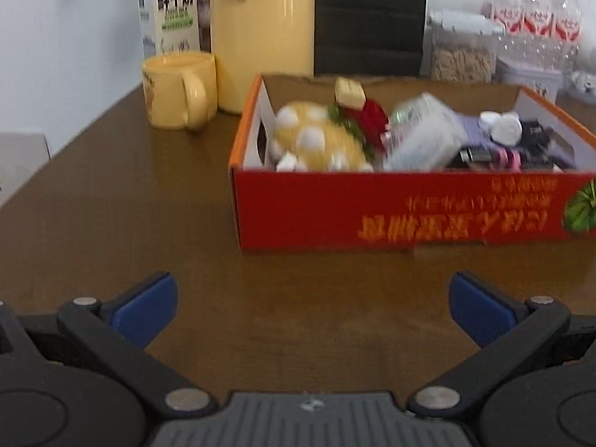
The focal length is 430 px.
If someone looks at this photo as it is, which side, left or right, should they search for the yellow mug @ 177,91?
Left
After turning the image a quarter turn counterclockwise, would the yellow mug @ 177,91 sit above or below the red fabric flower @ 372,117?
Below
